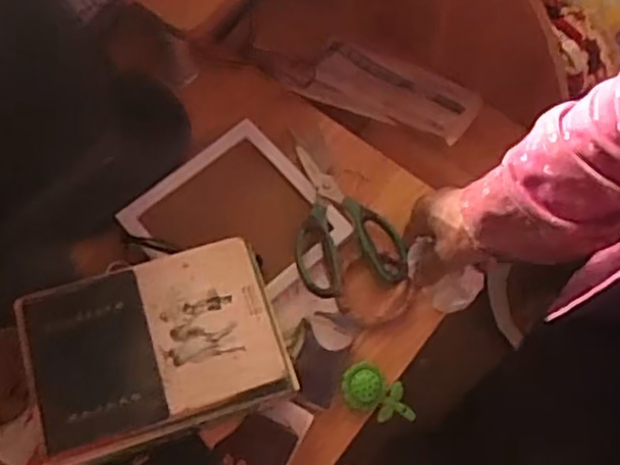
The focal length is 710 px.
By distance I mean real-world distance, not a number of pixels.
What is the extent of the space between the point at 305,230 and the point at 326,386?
0.157 m

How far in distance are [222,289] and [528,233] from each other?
0.890 feet

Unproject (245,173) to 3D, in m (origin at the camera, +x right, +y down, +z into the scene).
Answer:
(-0.070, -0.063, 0.768)

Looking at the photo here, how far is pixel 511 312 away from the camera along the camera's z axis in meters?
1.310

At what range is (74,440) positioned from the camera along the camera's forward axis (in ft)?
1.838

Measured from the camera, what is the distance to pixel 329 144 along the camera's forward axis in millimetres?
772

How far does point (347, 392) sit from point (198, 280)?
0.580 feet

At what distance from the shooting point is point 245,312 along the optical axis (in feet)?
2.043

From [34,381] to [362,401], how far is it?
29.0cm

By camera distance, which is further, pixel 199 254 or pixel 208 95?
pixel 208 95

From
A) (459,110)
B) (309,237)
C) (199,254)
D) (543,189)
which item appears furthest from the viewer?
(459,110)

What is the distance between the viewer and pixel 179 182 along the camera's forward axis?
74.9 cm

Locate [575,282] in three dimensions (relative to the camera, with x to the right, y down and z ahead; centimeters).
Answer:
(25.3, 4.8, 66.3)

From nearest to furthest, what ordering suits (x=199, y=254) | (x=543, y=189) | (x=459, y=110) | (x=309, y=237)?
(x=543, y=189), (x=199, y=254), (x=309, y=237), (x=459, y=110)

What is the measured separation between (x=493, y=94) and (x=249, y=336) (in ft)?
1.812

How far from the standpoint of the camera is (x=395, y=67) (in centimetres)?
95.6

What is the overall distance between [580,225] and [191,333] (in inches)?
13.40

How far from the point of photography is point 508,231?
0.606 m

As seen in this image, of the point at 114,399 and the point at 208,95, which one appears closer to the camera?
the point at 114,399

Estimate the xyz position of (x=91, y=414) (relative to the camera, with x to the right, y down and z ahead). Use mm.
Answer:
(-174, 145, 569)

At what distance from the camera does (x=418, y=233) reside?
2.245 ft

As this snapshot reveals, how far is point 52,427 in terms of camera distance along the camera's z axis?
56.5cm

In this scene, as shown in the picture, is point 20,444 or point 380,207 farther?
point 380,207
